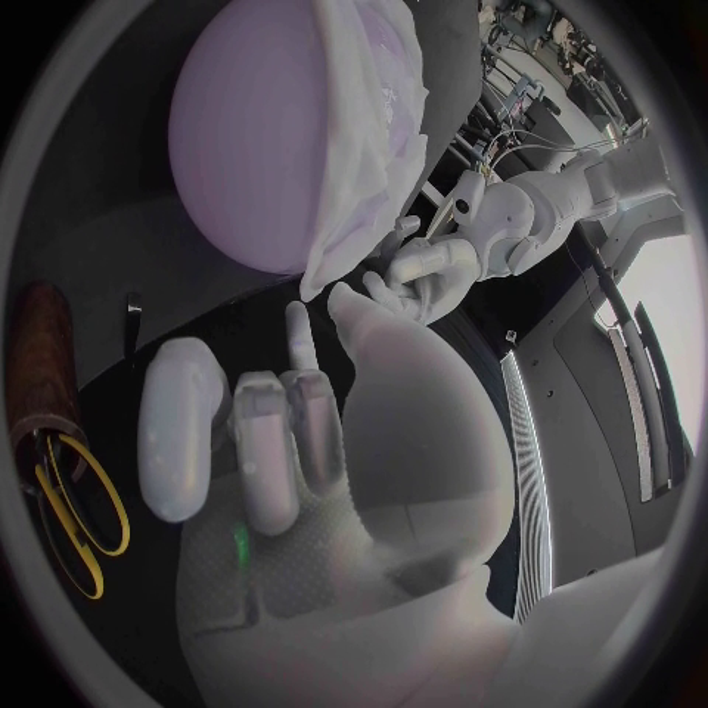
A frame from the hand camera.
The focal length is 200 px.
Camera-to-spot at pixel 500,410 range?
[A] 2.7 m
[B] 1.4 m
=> [B] 1.4 m
